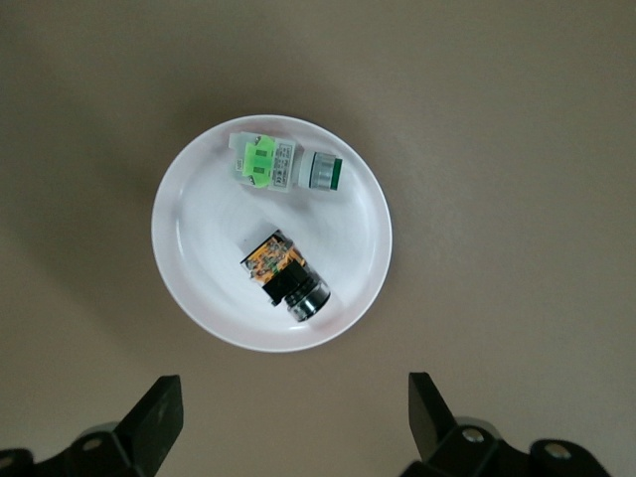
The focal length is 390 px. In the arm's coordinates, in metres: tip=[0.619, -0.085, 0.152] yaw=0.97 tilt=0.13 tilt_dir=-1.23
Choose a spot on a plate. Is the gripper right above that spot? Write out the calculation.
Plate: at (199, 238)
Where the gripper would land: (318, 276)
Offset right in the image ≈ -0.099 m
Offset up in the image ≈ 0.027 m
Image right, in the arm's axes = (cos(yaw), sin(yaw)) = (cos(0.97), sin(0.97)) = (0.565, 0.825)
Image up, in the arm's axes = (-sin(yaw), cos(yaw)) = (-0.825, 0.565)
Move = offset right × image right + offset up × image up = -0.099 × (0.565, 0.825) + 0.027 × (-0.825, 0.565) = (-0.078, -0.066) m
Target = tip + move = (0.619, -0.085) + (-0.078, -0.066) = (0.541, -0.151) m
Length of the move = √((-0.078)² + (-0.066)²) = 0.102 m
Lined up (within 0.02 m)? 0.102 ≥ 0.02, so no
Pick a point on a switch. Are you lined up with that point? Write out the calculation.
Switch: at (283, 167)
Where the gripper would land: (318, 276)
Offset right in the image ≈ -0.023 m
Offset up in the image ≈ 0.085 m
Image right, in the arm's axes = (cos(yaw), sin(yaw)) = (cos(0.97), sin(0.97)) = (0.565, 0.825)
Image up, in the arm's axes = (-sin(yaw), cos(yaw)) = (-0.825, 0.565)
Move = offset right × image right + offset up × image up = -0.023 × (0.565, 0.825) + 0.085 × (-0.825, 0.565) = (-0.083, 0.029) m
Target = tip + move = (0.619, -0.085) + (-0.083, 0.029) = (0.536, -0.056) m
Length of the move = √((-0.083)² + 0.029²) = 0.088 m
Lined up (within 0.02 m)? 0.088 ≥ 0.02, so no
